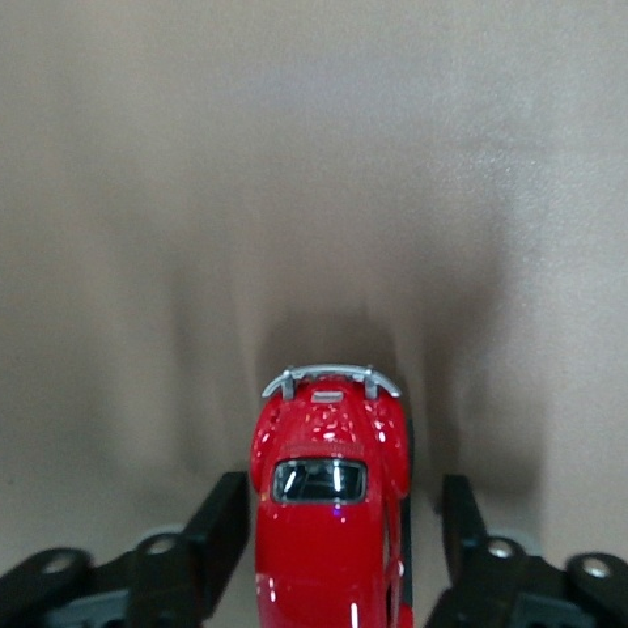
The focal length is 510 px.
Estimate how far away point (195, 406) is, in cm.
16.2
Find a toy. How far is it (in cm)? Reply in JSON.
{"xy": [331, 467], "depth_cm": 12.4}
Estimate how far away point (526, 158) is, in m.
0.14
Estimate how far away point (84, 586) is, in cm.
10.3
